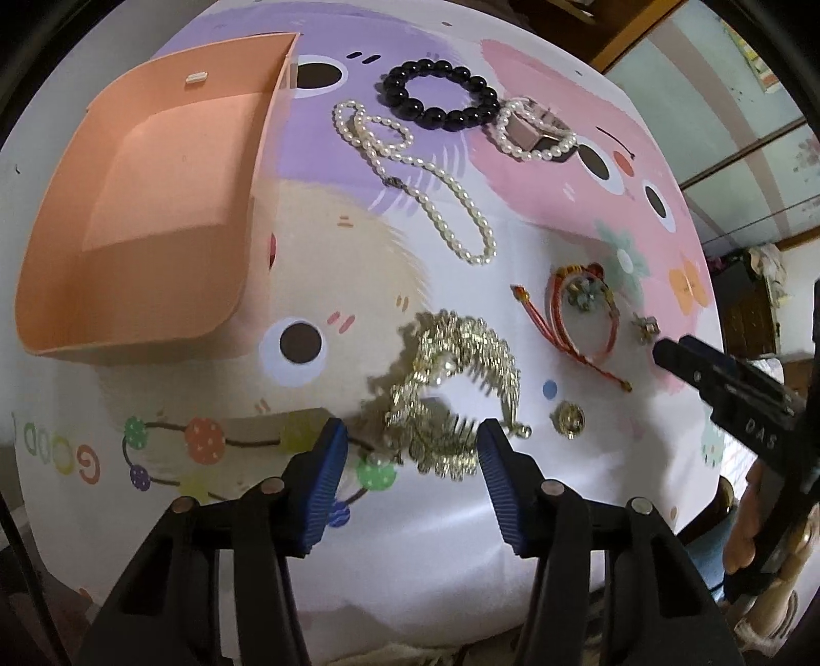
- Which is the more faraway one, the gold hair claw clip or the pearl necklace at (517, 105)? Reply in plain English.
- The pearl necklace.
